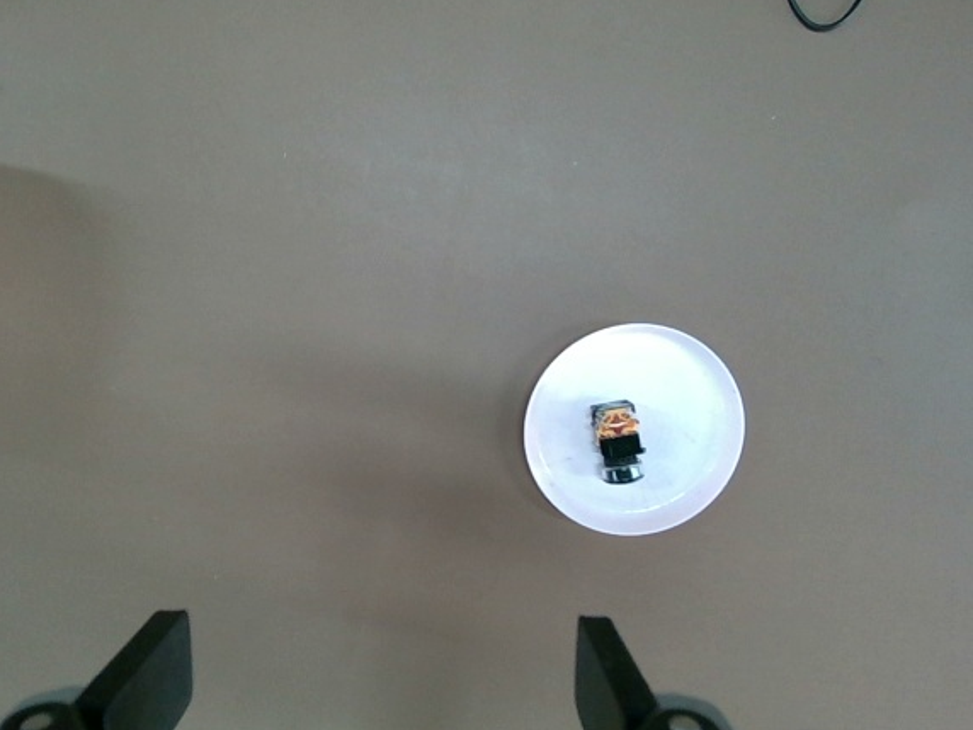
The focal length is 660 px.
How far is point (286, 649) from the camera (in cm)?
63.3
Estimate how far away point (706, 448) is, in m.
0.57
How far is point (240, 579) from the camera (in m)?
0.62
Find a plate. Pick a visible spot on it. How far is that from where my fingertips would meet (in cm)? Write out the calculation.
Where the fingertips would meet: pixel (389, 632), depth ≈ 16.4 cm
Plate: pixel (654, 368), depth ≈ 56.0 cm
Ahead = object depth − fingertip depth = 56.0 − 16.4 = 39.6 cm
Right of the fingertips ≈ 19.9 cm
Down from the fingertips ≈ -8.0 cm
Total distance = √(ahead² + right² + down²) = √(39.6² + 19.9² + (-8.0)²) = 45.0 cm
